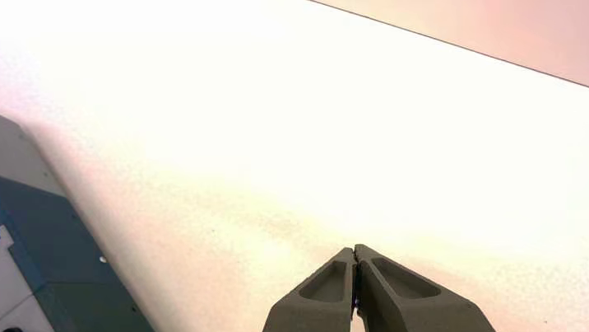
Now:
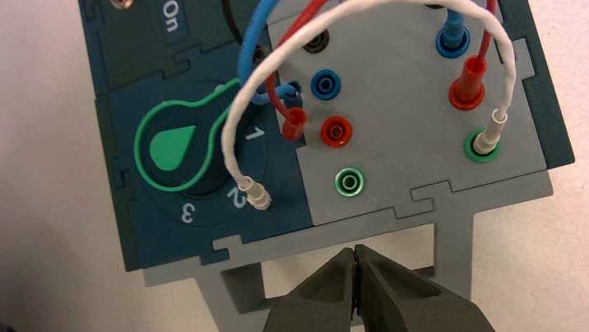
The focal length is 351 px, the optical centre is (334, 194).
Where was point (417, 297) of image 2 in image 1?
on the gripper
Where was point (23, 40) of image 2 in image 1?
out of view
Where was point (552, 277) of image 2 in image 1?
out of view
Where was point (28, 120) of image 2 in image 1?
out of view
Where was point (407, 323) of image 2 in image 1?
on the gripper
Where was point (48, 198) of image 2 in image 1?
out of view
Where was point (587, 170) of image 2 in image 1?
out of view
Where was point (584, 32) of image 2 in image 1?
[229, 253]
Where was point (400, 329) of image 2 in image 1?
on the gripper
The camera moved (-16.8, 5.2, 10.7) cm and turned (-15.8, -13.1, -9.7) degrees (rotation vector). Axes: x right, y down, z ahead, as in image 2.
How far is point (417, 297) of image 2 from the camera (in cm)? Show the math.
Match in image 1: it moves with the camera, so can't triangulate
Depth by eye: about 9.0 cm
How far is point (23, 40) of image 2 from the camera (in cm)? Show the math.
Match in image 1: out of view, so can't triangulate
Depth by eye: about 32.6 cm
